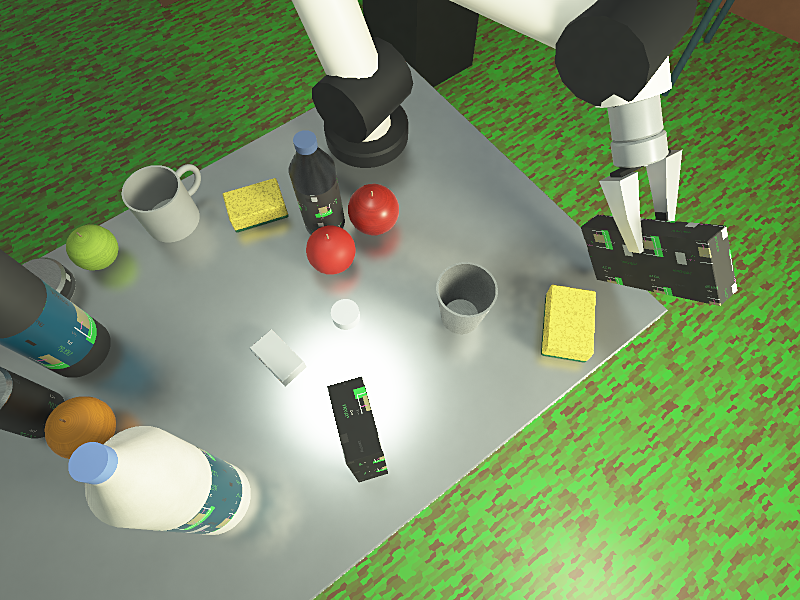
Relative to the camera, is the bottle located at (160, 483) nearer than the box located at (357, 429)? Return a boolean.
True
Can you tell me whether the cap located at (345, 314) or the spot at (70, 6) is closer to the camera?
The cap located at (345, 314)
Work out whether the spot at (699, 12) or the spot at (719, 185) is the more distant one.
The spot at (699, 12)
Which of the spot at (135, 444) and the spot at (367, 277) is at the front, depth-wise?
The spot at (135, 444)
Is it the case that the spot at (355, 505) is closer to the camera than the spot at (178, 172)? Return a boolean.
True
